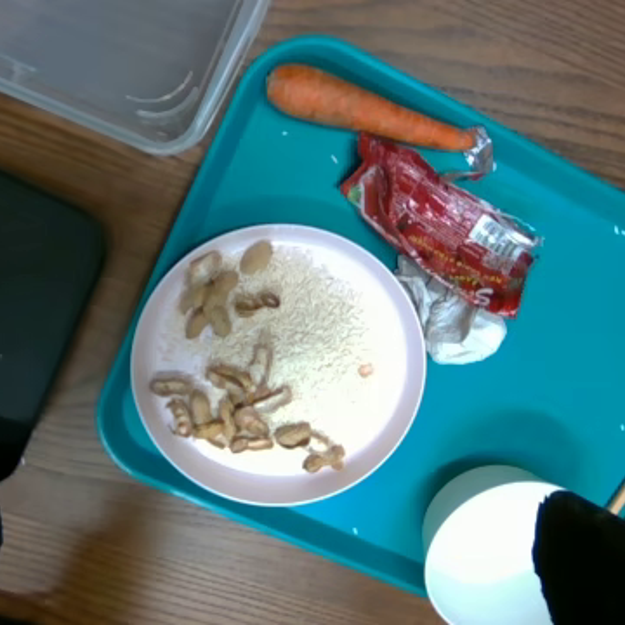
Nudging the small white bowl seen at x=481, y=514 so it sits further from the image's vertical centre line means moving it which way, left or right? right
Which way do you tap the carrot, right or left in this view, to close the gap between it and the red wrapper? right
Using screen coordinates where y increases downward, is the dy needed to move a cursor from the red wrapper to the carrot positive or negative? negative
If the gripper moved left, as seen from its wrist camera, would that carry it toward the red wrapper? no
